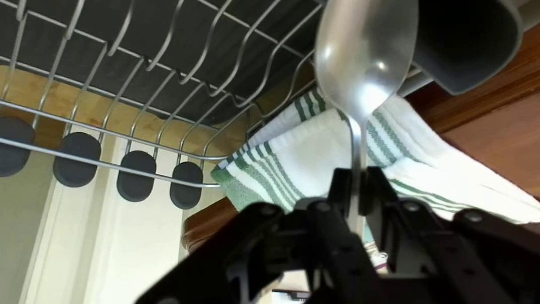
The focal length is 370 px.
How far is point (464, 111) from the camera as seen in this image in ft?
0.845

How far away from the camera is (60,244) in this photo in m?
1.617

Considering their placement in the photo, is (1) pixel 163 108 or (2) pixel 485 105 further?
(1) pixel 163 108

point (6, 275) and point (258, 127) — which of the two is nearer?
point (258, 127)

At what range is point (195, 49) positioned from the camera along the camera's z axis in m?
0.343

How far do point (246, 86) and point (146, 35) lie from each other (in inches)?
4.32

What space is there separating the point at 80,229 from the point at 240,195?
154.5 cm

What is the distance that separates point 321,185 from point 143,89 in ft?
0.692

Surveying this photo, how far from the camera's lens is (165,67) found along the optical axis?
362 mm

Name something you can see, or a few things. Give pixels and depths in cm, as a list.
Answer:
- silver spoon (366, 42): 15.5 cm
- striped towel (302, 155): 34.2 cm
- holder (470, 33): 19.6 cm

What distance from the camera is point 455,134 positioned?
273 millimetres

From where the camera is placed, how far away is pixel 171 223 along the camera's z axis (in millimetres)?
1932

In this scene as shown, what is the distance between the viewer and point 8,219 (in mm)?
2323

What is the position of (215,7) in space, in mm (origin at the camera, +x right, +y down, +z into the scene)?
(-44, -117, 302)

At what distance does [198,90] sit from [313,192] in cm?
16.2

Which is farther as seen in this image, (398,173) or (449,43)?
(398,173)

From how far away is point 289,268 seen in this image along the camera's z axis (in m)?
0.122

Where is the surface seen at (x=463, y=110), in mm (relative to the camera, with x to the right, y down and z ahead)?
(137, -29, 258)
